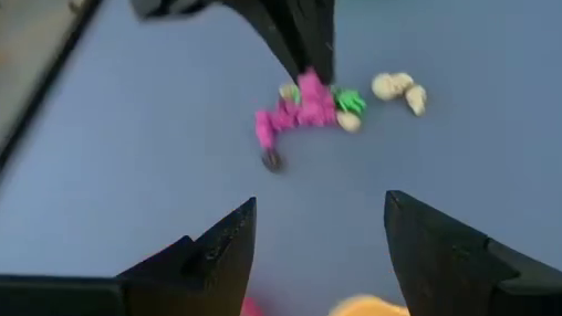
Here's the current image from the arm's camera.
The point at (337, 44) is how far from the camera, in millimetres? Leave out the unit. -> 364
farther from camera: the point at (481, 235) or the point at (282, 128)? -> point at (282, 128)
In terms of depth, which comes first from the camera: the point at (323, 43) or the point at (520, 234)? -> point at (323, 43)
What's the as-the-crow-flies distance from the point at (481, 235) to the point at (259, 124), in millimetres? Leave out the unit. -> 271
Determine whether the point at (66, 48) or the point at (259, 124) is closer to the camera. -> point at (259, 124)
